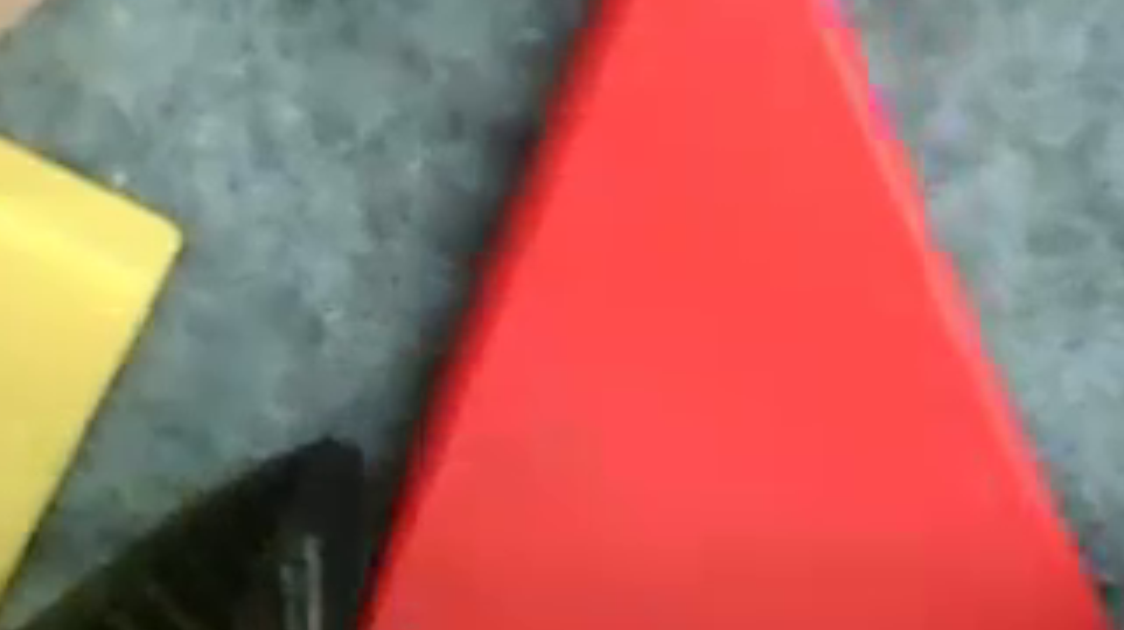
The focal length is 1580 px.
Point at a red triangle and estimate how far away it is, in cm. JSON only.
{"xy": [754, 411], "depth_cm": 10.4}
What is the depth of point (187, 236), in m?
0.109
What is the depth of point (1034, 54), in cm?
10.1
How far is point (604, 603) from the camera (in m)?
0.110
